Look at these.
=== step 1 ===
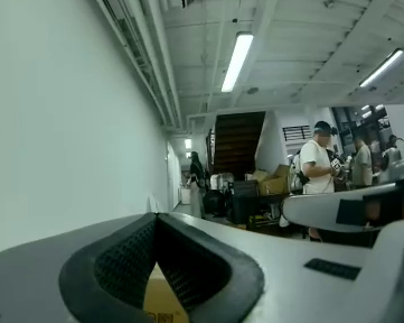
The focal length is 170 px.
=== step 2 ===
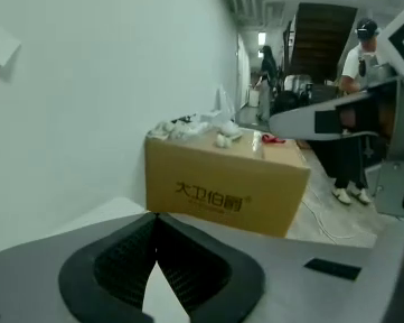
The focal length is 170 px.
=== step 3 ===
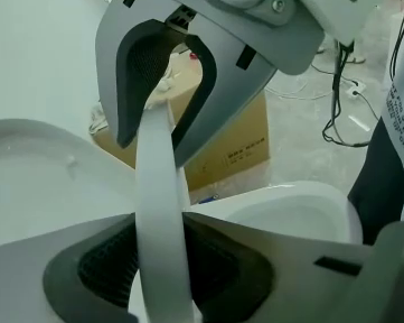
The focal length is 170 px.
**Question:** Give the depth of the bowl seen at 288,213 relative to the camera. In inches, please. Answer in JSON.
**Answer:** {"value_in": 21.9}

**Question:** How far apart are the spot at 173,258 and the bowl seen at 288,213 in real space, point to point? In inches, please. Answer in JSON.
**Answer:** {"value_in": 23.1}

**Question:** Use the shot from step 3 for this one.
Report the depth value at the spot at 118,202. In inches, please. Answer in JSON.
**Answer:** {"value_in": 14.4}

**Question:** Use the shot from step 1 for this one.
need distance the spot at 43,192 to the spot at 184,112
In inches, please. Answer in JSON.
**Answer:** {"value_in": 134.6}

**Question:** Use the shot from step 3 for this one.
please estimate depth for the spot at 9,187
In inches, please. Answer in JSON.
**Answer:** {"value_in": 5.8}

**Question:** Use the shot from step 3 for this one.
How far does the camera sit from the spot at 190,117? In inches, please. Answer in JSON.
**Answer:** {"value_in": 4.6}

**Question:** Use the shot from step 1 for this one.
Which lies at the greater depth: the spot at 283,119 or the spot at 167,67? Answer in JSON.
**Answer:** {"value": "spot at 283,119"}

